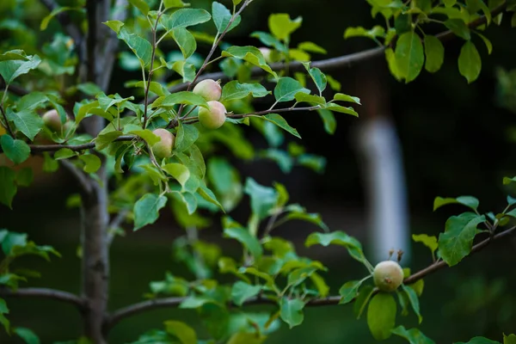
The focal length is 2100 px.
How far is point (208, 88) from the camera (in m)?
2.335
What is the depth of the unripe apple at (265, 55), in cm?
267.4
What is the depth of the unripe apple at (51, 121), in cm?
252.1
